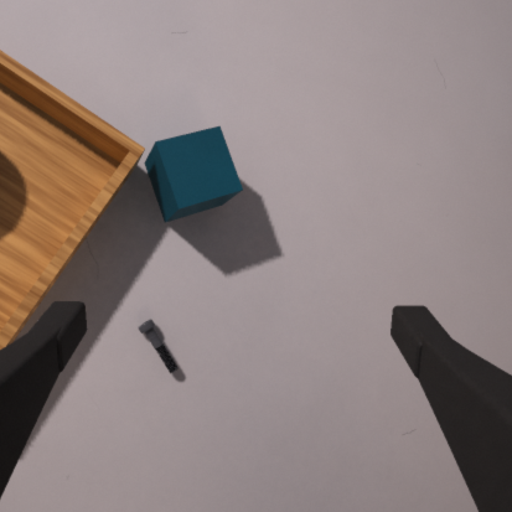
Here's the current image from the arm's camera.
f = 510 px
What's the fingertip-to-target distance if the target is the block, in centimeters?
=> 11.2 cm.
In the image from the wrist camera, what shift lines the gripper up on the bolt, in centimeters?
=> Left by 3.8 cm / down by 6.0 cm.
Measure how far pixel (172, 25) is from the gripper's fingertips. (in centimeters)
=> 20.5 cm.
